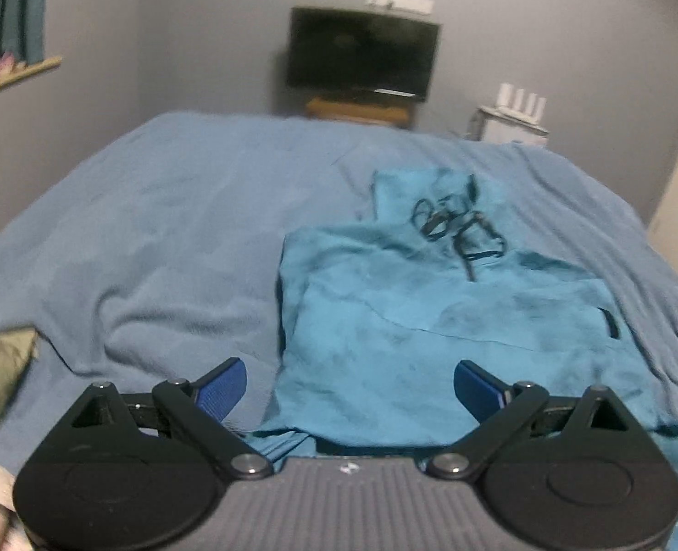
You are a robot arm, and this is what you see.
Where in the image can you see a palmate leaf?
I can't spot any palmate leaf.
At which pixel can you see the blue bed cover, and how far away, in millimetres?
(157,232), 488 mm
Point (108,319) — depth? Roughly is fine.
roughly 335 mm
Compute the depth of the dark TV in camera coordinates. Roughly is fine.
roughly 1483 mm
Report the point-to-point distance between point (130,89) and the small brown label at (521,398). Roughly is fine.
I don't see any small brown label in this image.
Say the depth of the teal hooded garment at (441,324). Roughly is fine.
roughly 443 mm
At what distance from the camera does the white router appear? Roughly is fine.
roughly 1612 mm
